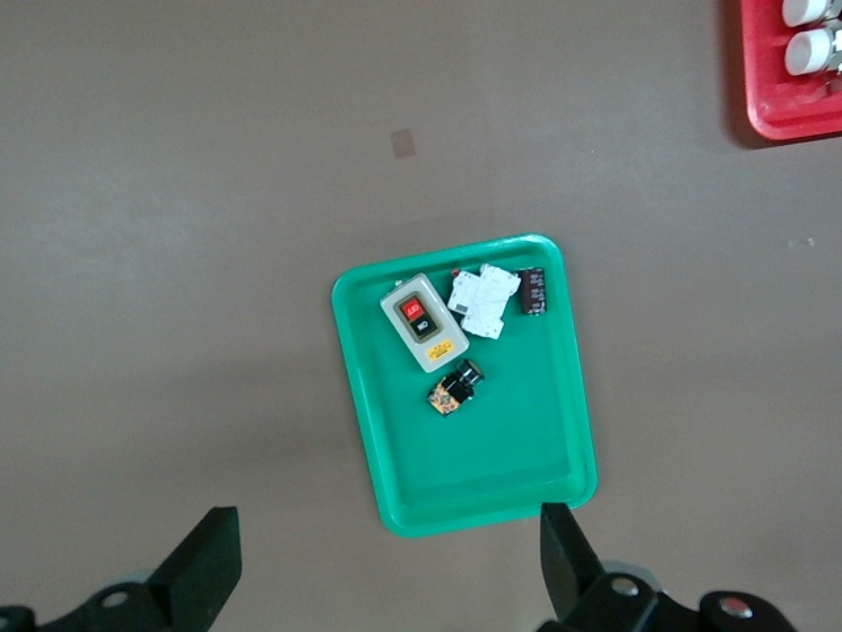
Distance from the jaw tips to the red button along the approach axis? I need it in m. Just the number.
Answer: 0.389
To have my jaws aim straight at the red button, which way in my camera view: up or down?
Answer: up
